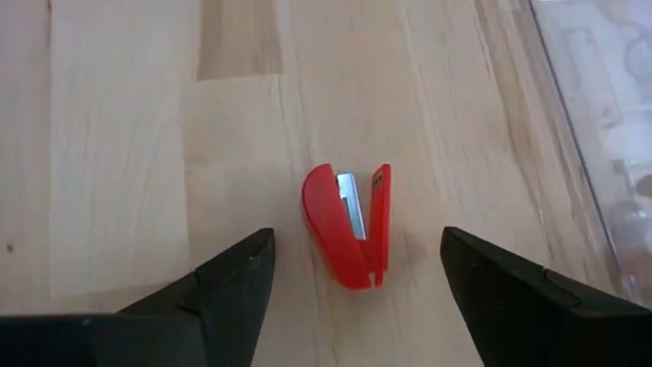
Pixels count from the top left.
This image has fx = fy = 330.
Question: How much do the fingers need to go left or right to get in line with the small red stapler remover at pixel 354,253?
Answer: left by 0.3 cm

